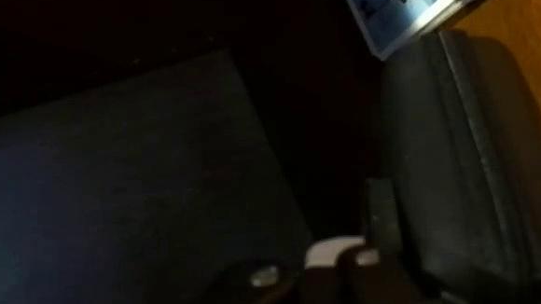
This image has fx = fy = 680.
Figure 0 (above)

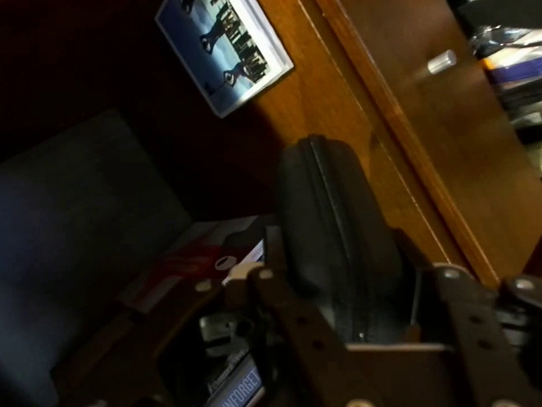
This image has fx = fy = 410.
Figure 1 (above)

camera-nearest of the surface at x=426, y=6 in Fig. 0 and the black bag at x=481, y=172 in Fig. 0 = the black bag at x=481, y=172 in Fig. 0
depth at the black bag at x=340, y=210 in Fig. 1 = 16 cm
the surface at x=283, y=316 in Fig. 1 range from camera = 10 cm
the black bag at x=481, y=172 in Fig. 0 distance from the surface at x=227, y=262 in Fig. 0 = 45 cm
